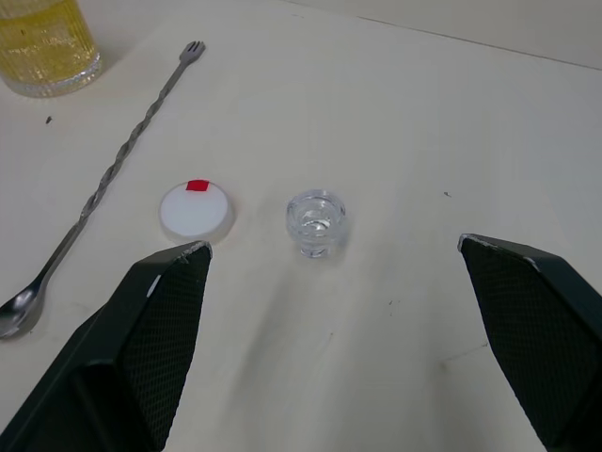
Taking depth into account, what's the distance between point [86, 47] and the white cap at [195, 209]?
Answer: Roughly 167 millimeters.
Taking depth into account, what's the distance between point [412, 266] and point [441, 39]?
Answer: Roughly 236 millimeters.
Taking depth into account, what's the distance between point [220, 180] and point [413, 204]?
Answer: Roughly 109 millimeters.
Taking depth into account, what's the distance between point [78, 53] and point [467, 256]?
Answer: Roughly 282 millimeters.
The white cap at [195, 209] is how far from the camera?
Answer: It's about 188 millimeters away.
Need depth of point [467, 256] from the camera.
Answer: Point [467, 256] sits about 101 millimeters away.
Is it point [412, 266] or point [441, 39] that's farther from the camera?
Answer: Point [441, 39] is further.
